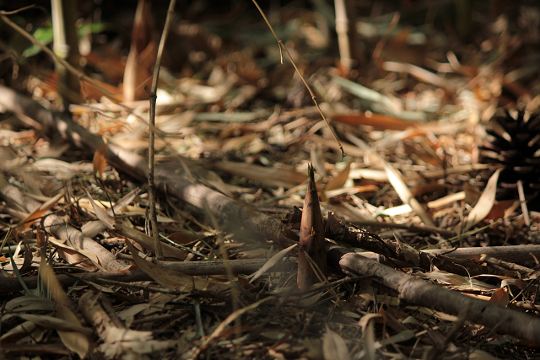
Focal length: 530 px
**Question:** Length of the straight line joining the dry brown leaf at (x=263, y=174) and the reddish leaf sheath at (x=311, y=239)? [cm] Tell me briefly.
**Answer:** 24.6 cm

**Question:** Please report the distance between the lens and the reddish leaf sheath at (x=311, y=239). [cm] Tell me briefly.
**Answer:** Depth: 41.2 cm.

**Question:** what is distance of point (x=396, y=126) to the camera
[cm] Tell me briefly.
**Answer:** Maybe 79.1 cm.

**Question:** I'd like the distance from the camera to the dry brown leaf at (x=263, y=174). [cm] Tell me briefly.
**Answer:** Close to 64.9 cm.

**Question:** I want to know how far point (x=255, y=140) is from the camera. [cm] Tell me briefly.
**Answer:** Roughly 77.4 cm from the viewpoint.

**Question:** Camera-to-point (x=386, y=127) range? [cm] Tell me briefly.
**Answer:** Somewhere near 79.4 cm.

**Question:** Guess how far point (x=199, y=118) is from the lens. [cm] Answer in a sentence.
**Answer:** It's roughly 82.2 cm from the lens.

